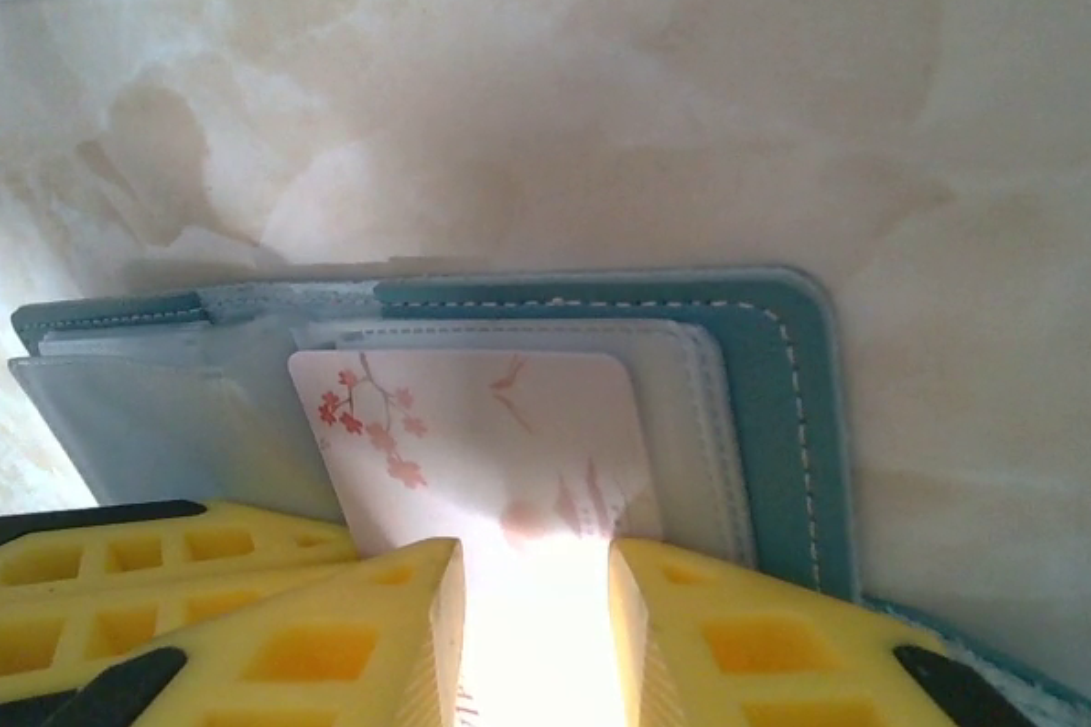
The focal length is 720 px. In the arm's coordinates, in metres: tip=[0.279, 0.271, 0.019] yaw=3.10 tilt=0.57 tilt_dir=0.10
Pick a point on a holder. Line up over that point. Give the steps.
Holder: at (784, 401)
Where the gripper would land: (558, 549)
Gap right in the picture ≈ 0.024 m
Gap up in the picture ≈ 0.032 m
Picture right, in the arm's axes = (cos(yaw), sin(yaw)) = (cos(3.10), sin(3.10)) = (-0.999, 0.042)
Picture up, in the arm's axes = (-sin(yaw), cos(yaw)) = (-0.042, -0.999)
Move = gap right × picture right + gap up × picture up = 0.024 × (-0.999, 0.042) + 0.032 × (-0.042, -0.999) = (-0.025, -0.031) m
Target = tip + move = (0.279, 0.271) + (-0.025, -0.031) = (0.254, 0.240) m
Distance to move = √((-0.025)² + (-0.031)²) = 0.040 m
Lined up already (within 0.02 m)? 0.040 ≥ 0.02, so no
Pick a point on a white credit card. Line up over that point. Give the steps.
White credit card: at (482, 438)
Where the gripper would land: (558, 549)
Gap right in the picture ≈ -0.012 m
Gap up in the picture ≈ 0.015 m
Picture right, in the arm's axes = (cos(yaw), sin(yaw)) = (cos(3.10), sin(3.10)) = (-0.999, 0.042)
Picture up, in the arm's axes = (-sin(yaw), cos(yaw)) = (-0.042, -0.999)
Move = gap right × picture right + gap up × picture up = -0.012 × (-0.999, 0.042) + 0.015 × (-0.042, -0.999) = (0.011, -0.015) m
Target = tip + move = (0.279, 0.271) + (0.011, -0.015) = (0.290, 0.256) m
Distance to move = √(0.011² + (-0.015)²) = 0.019 m
Lined up already (within 0.02 m)? 0.019 < 0.02, so yes
